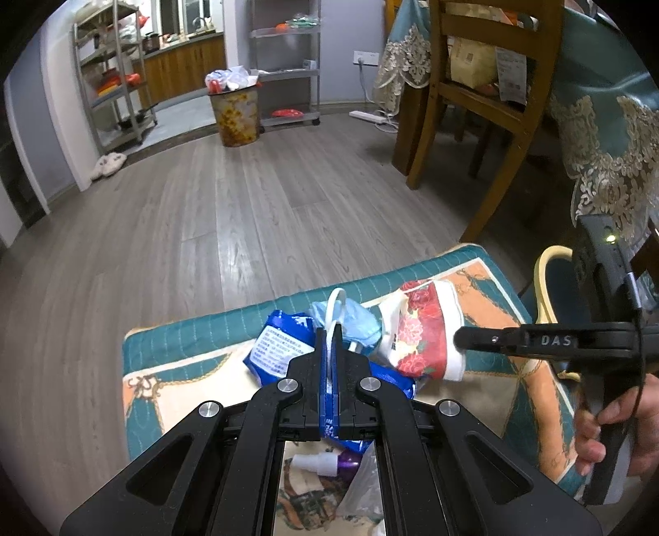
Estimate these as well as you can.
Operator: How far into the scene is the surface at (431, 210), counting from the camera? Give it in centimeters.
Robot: 76.3 cm
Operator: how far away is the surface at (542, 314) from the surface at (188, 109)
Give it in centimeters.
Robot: 276.4 cm
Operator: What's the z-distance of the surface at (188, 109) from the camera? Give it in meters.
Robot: 1.775 m
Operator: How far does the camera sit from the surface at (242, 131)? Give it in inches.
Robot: 39.2 in
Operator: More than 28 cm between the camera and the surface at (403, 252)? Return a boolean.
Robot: true
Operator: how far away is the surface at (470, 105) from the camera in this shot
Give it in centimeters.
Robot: 46.9 cm
